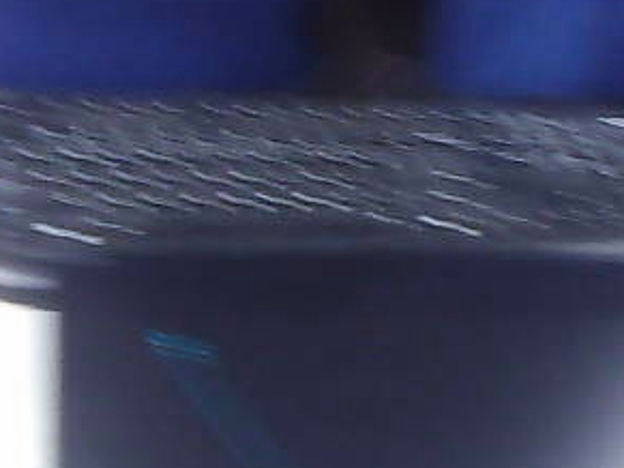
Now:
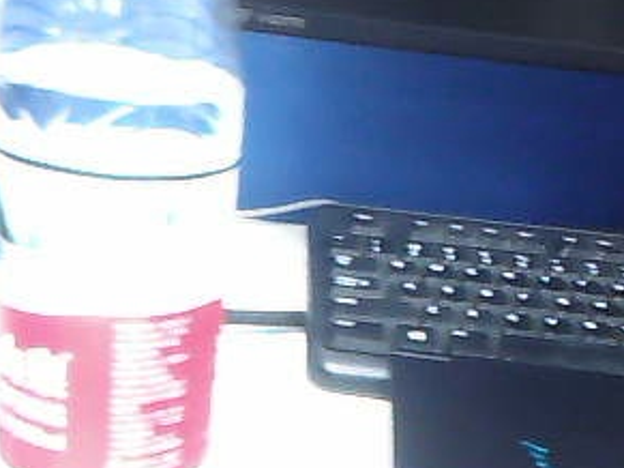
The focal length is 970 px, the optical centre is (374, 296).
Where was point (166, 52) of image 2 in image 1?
out of view
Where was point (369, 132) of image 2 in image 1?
out of view
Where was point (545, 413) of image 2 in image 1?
[184, 302]
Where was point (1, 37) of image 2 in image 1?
out of view
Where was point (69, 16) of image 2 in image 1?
out of view
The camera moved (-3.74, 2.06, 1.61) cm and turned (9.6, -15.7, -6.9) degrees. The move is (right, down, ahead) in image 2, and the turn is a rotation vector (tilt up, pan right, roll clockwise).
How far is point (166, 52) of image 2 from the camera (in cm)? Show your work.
Same point in image 1: out of view, so can't triangulate
Depth by eye ≈ 23.3 cm
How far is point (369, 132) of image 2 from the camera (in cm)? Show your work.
Same point in image 1: out of view, so can't triangulate
Depth by eye ≈ 59.9 cm
